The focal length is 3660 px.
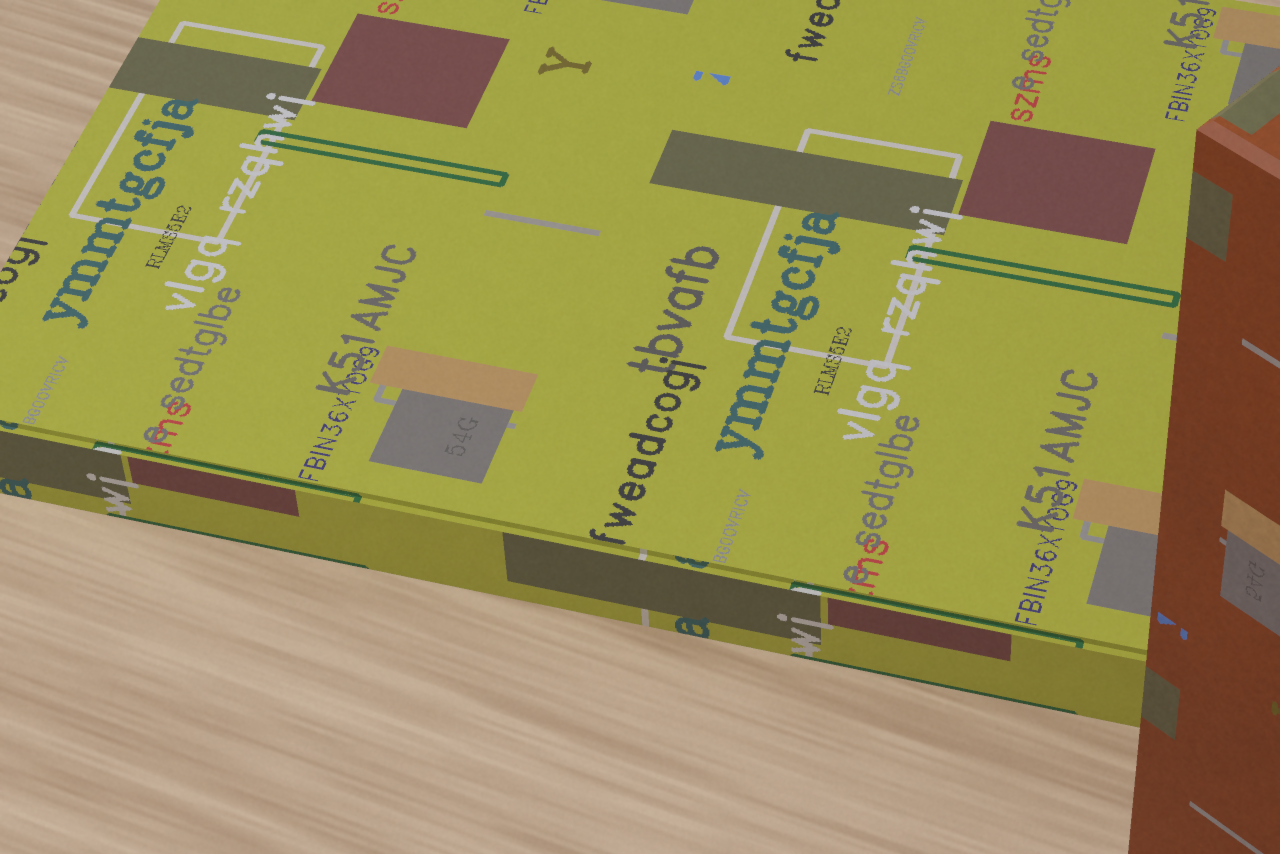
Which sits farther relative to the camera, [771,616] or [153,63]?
[153,63]

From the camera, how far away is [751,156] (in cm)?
51.5

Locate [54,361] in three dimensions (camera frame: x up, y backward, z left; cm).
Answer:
(0.9, -49.4, 7.9)

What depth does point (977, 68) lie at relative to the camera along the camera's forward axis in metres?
0.526

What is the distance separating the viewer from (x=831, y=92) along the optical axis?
52.4 centimetres

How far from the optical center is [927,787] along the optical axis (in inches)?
17.98

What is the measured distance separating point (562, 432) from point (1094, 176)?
8.7 centimetres

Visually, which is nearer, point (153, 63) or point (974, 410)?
point (974, 410)

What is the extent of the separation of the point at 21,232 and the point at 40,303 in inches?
1.31

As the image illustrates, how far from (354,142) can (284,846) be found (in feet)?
0.374

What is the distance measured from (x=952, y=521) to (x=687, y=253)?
0.198 feet

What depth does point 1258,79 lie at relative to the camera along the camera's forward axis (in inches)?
20.54

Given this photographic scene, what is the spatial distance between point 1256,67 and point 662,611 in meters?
0.125

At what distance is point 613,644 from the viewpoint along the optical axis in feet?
1.556

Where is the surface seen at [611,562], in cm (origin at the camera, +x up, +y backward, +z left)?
(-1.7, -46.9, 0.4)

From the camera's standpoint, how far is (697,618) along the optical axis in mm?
472

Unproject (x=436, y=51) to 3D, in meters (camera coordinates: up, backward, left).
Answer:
(0.055, -0.533, 0.030)

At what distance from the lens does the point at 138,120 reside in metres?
0.526

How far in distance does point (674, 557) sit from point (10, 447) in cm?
9.3

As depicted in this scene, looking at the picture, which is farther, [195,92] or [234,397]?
[195,92]

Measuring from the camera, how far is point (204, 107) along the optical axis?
527 mm
